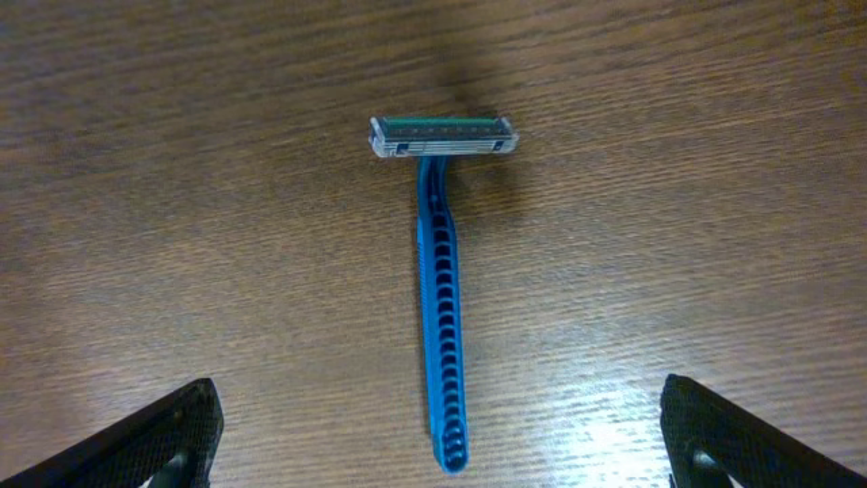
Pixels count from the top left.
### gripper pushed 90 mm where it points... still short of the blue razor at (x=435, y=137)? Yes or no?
No.

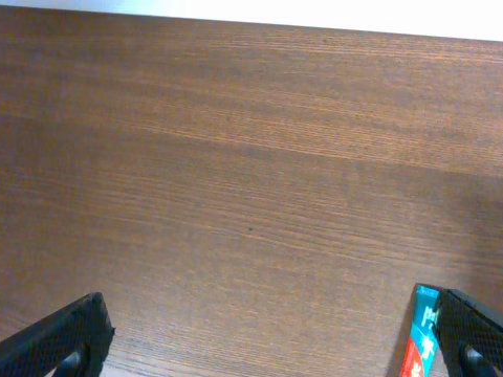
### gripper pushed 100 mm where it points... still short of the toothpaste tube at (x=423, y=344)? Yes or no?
Yes.

